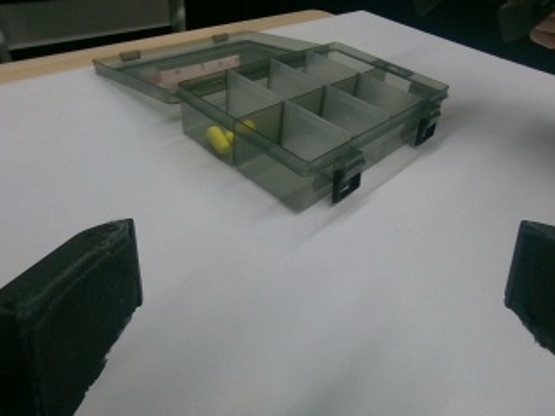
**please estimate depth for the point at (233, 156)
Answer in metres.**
0.269 metres, roughly.

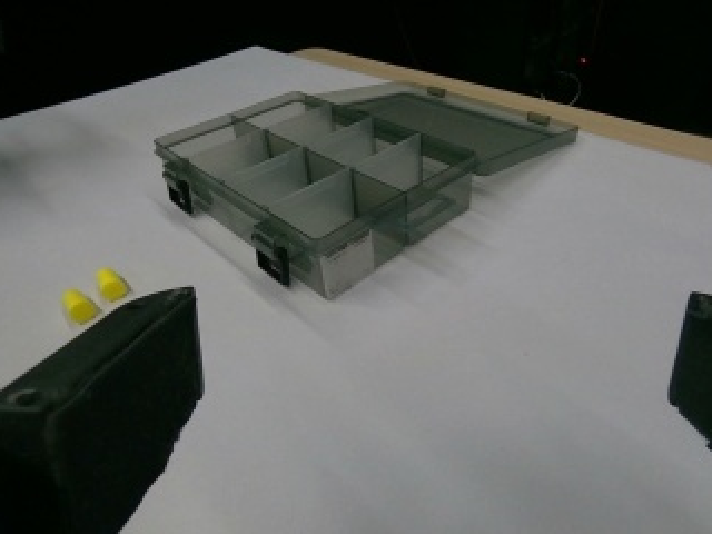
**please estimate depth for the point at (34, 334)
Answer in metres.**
0.275 metres, roughly.

